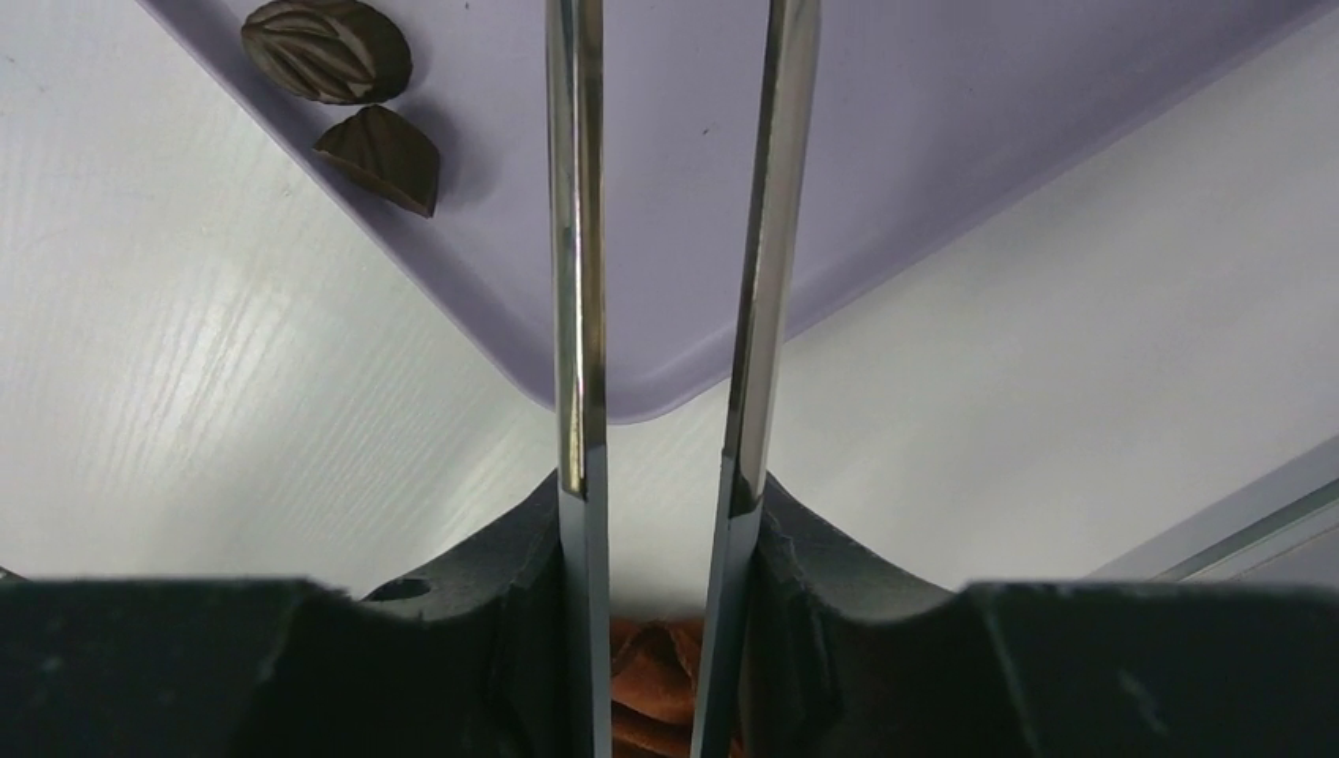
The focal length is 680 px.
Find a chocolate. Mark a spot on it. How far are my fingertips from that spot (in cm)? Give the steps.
Where the fingertips would meet: pixel (658, 458), depth ≈ 15.0 cm
Chocolate: pixel (322, 46), depth ≈ 15.4 cm
Ahead = object depth − fingertip depth = 15.4 − 15.0 = 0.4 cm
Right of the fingertips ≈ -7.7 cm
Down from the fingertips ≈ -9.3 cm
Straight-line distance = √(ahead² + right² + down²) = √(0.4² + (-7.7)² + (-9.3)²) = 12.1 cm
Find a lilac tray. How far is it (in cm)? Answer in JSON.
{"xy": [978, 90], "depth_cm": 15.6}
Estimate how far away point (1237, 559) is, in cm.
24.1
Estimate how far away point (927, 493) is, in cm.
21.9
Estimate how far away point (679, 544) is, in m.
0.244
